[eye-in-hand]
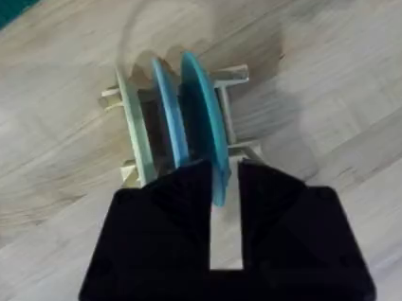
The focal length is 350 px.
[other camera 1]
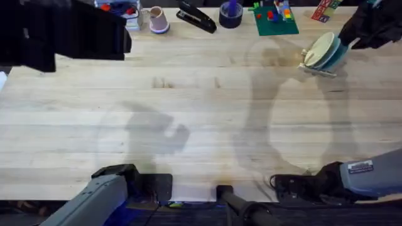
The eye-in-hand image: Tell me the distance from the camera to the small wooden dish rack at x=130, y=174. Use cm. 31.4 cm.
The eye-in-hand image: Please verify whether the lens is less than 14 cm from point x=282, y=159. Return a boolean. False
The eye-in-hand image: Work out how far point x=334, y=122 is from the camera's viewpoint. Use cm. 32.3 cm.
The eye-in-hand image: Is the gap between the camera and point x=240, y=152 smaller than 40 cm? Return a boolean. True
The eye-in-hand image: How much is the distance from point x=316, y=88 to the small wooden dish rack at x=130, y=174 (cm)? 18.8 cm.
